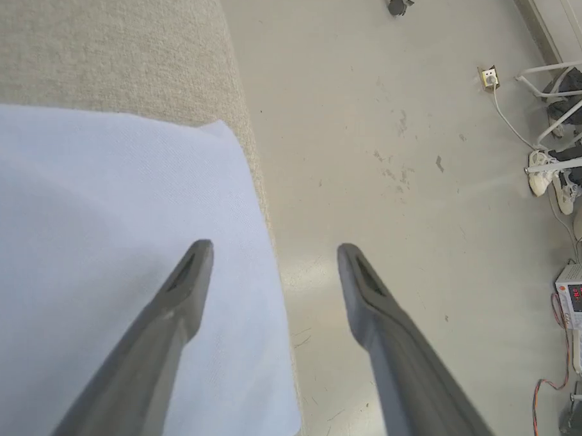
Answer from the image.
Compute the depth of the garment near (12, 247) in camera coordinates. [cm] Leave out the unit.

10.7

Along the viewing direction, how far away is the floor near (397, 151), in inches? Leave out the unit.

35.8

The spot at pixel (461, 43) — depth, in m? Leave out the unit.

1.349

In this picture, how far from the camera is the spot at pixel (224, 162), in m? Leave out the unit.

0.178

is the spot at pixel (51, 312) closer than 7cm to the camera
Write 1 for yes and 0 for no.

0

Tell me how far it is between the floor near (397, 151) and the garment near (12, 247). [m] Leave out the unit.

0.916

